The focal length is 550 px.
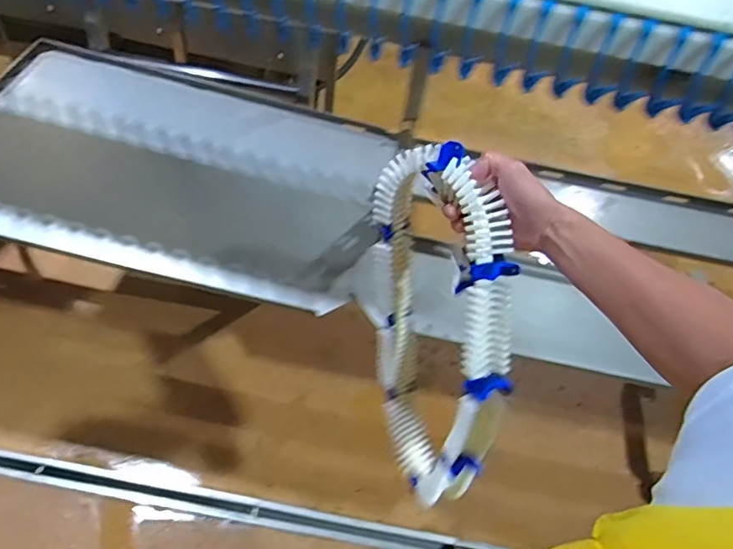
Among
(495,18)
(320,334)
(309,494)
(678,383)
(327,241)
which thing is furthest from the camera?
(320,334)

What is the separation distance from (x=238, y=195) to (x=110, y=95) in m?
0.459

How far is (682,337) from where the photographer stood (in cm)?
51.0

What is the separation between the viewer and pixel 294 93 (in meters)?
1.557

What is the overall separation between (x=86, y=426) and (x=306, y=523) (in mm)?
674

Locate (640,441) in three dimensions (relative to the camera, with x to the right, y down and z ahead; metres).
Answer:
(0.825, 0.505, 1.681)

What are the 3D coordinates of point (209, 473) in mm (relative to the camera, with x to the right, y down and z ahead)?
(-432, 546, 1534)

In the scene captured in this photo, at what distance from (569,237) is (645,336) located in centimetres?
12.4

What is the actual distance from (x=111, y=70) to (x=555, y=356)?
133.5 centimetres

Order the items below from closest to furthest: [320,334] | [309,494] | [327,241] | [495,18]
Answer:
1. [495,18]
2. [327,241]
3. [309,494]
4. [320,334]

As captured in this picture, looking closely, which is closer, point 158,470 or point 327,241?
point 327,241

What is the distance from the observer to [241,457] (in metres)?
1.551

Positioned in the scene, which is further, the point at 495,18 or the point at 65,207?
the point at 65,207

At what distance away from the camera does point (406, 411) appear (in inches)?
34.42

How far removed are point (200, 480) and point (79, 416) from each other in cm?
39.2

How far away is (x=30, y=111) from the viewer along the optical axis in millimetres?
1329

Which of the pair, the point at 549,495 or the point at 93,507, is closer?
the point at 93,507

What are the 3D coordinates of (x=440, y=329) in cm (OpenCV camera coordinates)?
(14.9, 11.1, 112.3)

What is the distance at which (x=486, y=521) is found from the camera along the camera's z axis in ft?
5.020

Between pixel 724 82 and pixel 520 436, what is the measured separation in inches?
44.21

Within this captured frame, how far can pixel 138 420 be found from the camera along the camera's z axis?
1.573 metres

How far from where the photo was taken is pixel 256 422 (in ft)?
5.137

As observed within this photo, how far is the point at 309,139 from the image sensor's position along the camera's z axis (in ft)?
4.673
